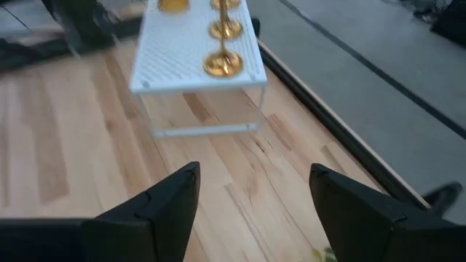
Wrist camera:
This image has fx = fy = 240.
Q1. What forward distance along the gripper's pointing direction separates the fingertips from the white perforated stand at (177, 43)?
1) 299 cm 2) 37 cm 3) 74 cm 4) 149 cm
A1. 2

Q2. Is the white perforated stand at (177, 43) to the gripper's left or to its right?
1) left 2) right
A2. 1

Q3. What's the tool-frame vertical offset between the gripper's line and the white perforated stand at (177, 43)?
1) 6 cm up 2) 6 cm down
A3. 1

